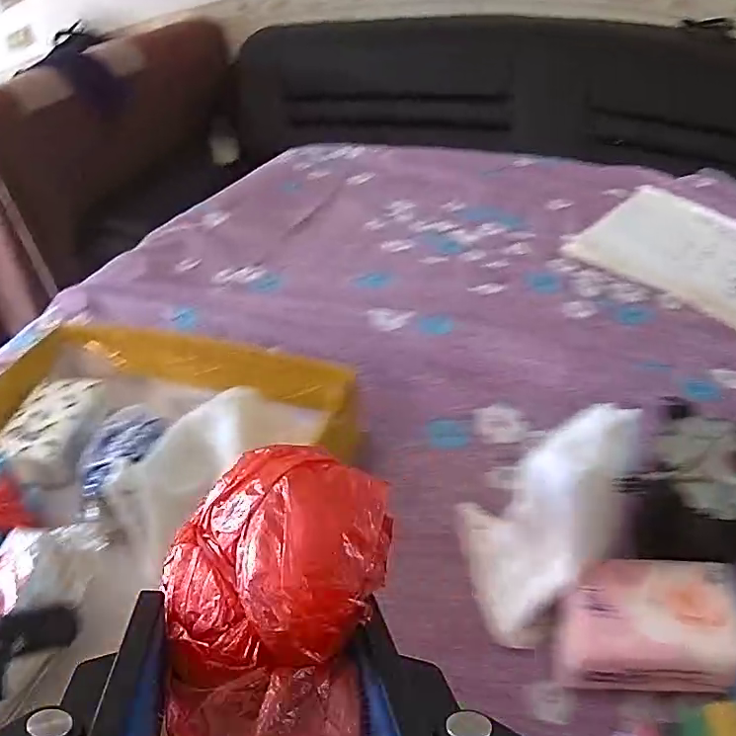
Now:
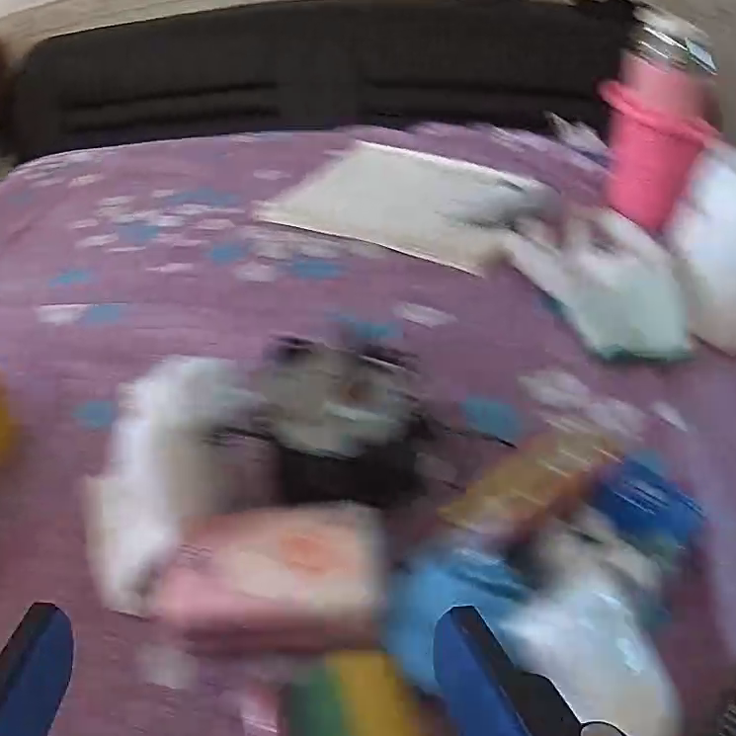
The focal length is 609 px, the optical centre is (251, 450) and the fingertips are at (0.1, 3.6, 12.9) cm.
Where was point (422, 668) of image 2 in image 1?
out of view
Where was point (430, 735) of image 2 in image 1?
out of view
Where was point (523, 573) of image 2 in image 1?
out of view
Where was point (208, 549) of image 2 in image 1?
[603, 593]
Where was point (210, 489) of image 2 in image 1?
[606, 535]
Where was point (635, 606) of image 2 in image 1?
out of view
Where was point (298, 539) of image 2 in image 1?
[682, 593]
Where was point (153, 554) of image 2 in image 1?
[551, 592]
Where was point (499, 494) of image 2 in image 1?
out of view
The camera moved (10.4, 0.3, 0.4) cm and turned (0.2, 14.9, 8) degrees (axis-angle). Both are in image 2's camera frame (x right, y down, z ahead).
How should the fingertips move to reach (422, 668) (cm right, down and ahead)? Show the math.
Match in image 1: out of view, so can't triangulate
Estimated depth ≈ 18.8 cm
Right of the camera ≈ 5.7 cm
Down from the camera ≈ 7.3 cm
From the fingertips = (right, down, depth) - fingertips = (5.7, 7.3, 18.8) - (0.1, 3.6, 12.9) = (5.6, 3.7, 5.9) cm
Between the fingers? no
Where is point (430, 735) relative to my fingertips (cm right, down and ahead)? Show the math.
Match in image 1: out of view, so can't triangulate
Estimated depth ≈ 17.5 cm
Right of the camera ≈ 5.8 cm
Down from the camera ≈ 9.2 cm
From the fingertips = (right, down, depth) - fingertips = (5.8, 9.2, 17.5) - (0.1, 3.6, 12.9) = (5.7, 5.6, 4.6) cm
Between the fingers? no
